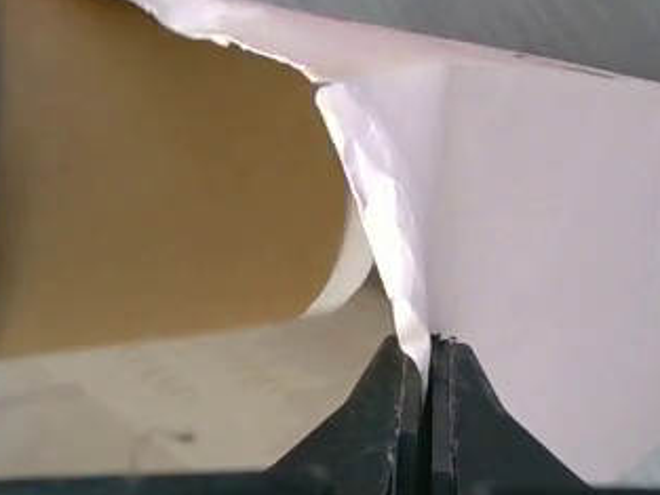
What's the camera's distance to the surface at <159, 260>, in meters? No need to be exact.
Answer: 0.16m
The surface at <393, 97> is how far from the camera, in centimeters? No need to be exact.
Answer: 13cm
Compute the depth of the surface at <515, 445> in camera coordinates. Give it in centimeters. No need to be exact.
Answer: 9cm
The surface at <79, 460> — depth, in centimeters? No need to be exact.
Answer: 30cm
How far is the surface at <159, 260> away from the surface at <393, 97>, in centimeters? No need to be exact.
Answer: 6cm
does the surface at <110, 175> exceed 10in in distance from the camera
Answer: no
